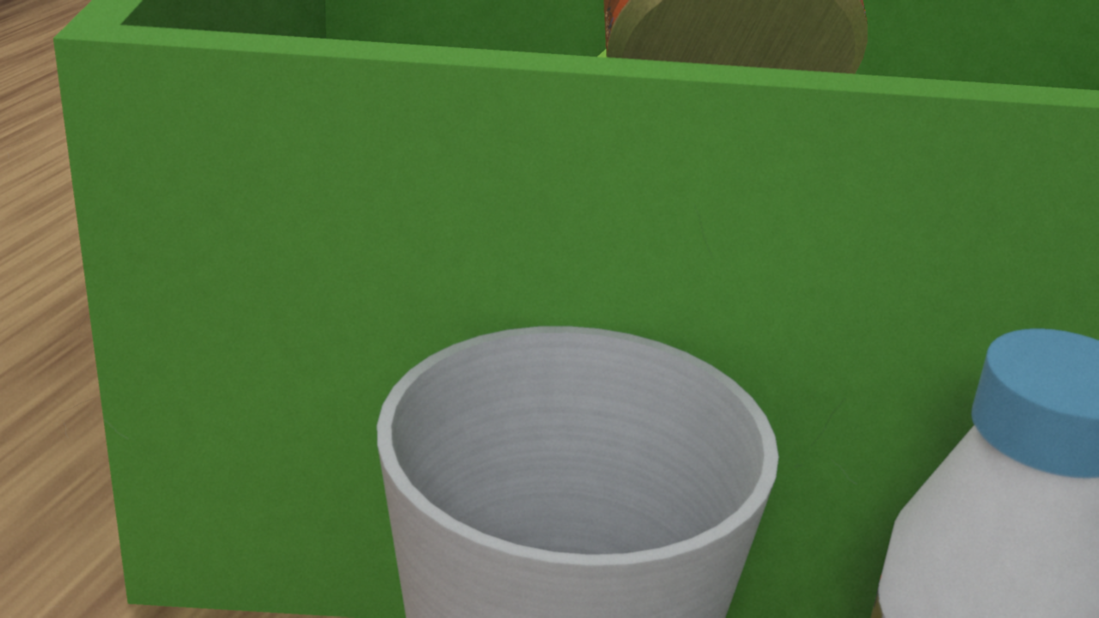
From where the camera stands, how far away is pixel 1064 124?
30.5 cm

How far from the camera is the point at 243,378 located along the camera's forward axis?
34.5cm

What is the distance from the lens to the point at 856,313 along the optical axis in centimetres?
33.2

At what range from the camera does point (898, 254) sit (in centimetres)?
32.3

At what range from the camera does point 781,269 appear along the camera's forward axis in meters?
0.326

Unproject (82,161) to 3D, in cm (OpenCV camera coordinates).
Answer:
(-11.0, -3.5, 31.5)

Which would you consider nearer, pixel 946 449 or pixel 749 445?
pixel 749 445

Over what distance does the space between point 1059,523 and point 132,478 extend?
0.238 metres

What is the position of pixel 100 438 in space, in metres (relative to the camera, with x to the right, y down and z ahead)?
(-0.152, 0.044, 0.453)

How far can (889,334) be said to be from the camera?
335 millimetres

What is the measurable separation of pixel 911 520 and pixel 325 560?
0.176 metres

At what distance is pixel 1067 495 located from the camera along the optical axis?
9.57 inches

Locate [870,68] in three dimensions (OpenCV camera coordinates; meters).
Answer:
(0.144, -0.108, 0.601)

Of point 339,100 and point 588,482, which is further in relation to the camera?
point 588,482

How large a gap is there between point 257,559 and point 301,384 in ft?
0.203

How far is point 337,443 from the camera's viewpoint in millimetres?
355

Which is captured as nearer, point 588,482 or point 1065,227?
point 1065,227

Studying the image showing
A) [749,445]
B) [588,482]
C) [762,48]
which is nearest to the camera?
[749,445]

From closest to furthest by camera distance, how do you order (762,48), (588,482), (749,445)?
(749,445)
(588,482)
(762,48)

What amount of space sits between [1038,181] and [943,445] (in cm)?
7.7

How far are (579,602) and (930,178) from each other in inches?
5.14

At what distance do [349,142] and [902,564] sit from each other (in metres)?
0.154

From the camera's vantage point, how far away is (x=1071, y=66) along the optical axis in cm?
59.8
